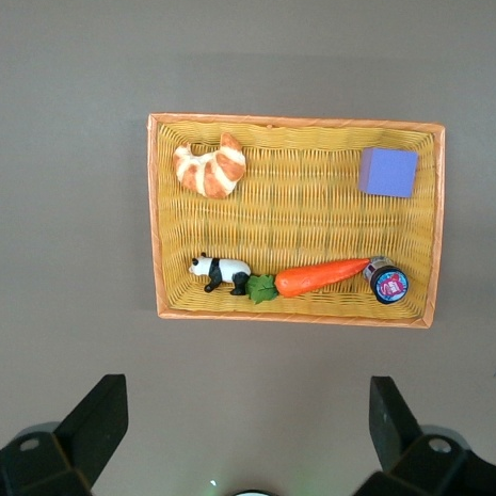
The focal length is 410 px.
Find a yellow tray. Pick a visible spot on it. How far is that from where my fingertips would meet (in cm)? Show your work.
Where the fingertips would meet: pixel (248, 400), depth: about 16.4 cm
Yellow tray: pixel (296, 212), depth: about 62.2 cm
Ahead = object depth - fingertip depth = 62.2 - 16.4 = 45.8 cm
Right of the fingertips: about 4.3 cm
Down from the fingertips: about -11.0 cm
Distance = sqrt(ahead^2 + right^2 + down^2) = sqrt(45.8^2 + 4.3^2 + (-11.0)^2) = 47.3 cm
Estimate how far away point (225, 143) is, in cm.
56.9
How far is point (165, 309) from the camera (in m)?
0.594
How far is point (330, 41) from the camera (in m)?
0.584
